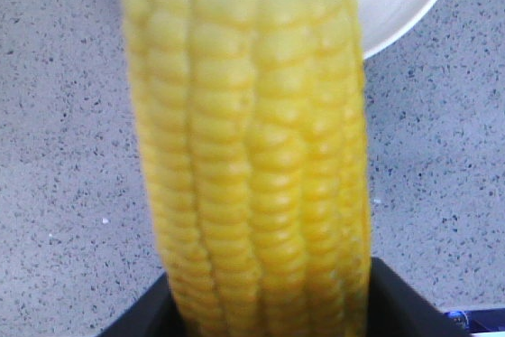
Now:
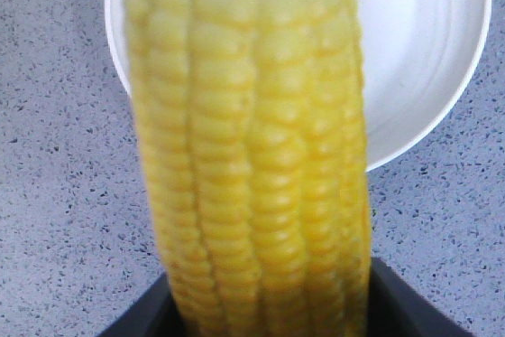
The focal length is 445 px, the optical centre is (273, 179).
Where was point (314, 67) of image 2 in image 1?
moved
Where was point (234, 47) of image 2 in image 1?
moved
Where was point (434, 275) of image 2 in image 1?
[421, 173]
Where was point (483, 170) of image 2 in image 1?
[469, 71]
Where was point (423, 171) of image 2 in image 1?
[411, 73]
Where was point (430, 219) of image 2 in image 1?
[417, 119]
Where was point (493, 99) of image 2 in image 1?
[479, 2]
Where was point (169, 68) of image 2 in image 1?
moved
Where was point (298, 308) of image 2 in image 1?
moved
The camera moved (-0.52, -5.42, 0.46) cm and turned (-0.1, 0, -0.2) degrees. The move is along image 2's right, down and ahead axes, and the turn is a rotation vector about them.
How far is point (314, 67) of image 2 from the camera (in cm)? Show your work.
Same point in image 1: it moved, so can't triangulate
Depth ≈ 7.2 cm
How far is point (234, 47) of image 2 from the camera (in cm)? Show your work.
Same point in image 1: it moved, so can't triangulate
Depth ≈ 6.9 cm
